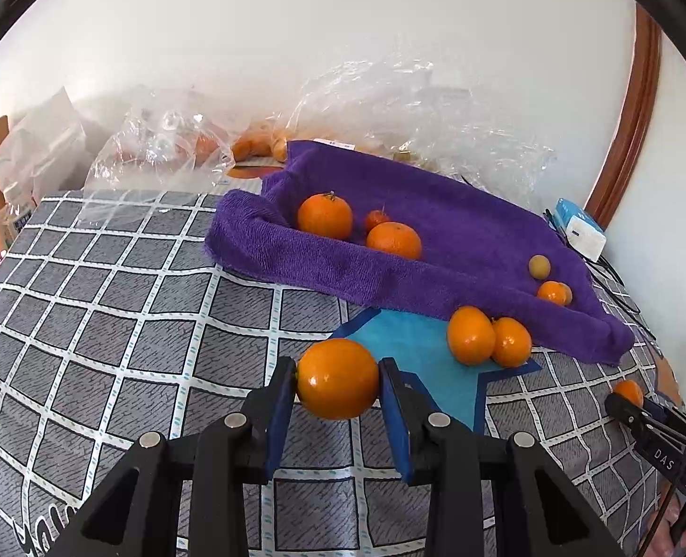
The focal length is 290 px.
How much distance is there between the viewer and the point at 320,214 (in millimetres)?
204

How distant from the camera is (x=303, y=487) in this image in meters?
0.10

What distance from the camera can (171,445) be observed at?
0.206ft

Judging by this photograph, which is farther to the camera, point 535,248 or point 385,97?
point 385,97

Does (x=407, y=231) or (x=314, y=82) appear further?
(x=314, y=82)

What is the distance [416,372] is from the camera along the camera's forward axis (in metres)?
0.16

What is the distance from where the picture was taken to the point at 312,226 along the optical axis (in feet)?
0.67

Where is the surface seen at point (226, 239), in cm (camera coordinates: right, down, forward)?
(-7.7, -2.6, 18.0)

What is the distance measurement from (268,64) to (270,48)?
0.03m

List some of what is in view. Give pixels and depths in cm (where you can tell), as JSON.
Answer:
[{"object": "small red fruit", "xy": [375, 219]}, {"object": "blue star", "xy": [416, 345], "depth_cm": 17.4}, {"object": "smooth orange fruit", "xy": [338, 378], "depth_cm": 10.0}]

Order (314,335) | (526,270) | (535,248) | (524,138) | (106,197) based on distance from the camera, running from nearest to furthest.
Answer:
(314,335) < (106,197) < (526,270) < (535,248) < (524,138)

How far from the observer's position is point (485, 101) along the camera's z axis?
390 millimetres

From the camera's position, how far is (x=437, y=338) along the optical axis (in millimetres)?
181

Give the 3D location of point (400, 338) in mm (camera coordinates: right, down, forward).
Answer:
(36, 37, 175)

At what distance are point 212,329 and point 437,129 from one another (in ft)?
1.33

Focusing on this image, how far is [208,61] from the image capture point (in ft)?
1.08

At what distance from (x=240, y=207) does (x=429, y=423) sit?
16.1cm
